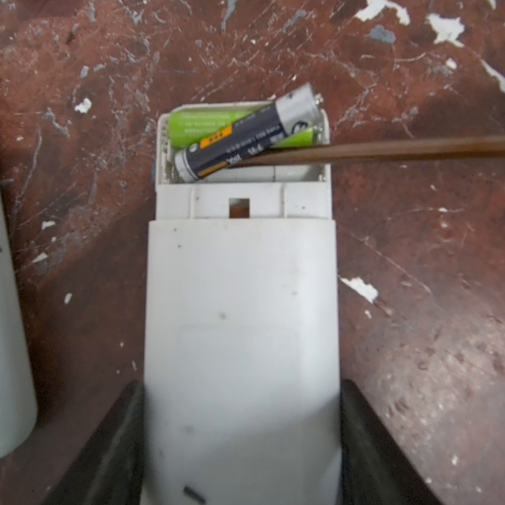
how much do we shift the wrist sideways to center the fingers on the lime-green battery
1.2 cm to the left
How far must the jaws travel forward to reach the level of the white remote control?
0.6 cm
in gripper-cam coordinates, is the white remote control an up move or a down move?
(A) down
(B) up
(B)
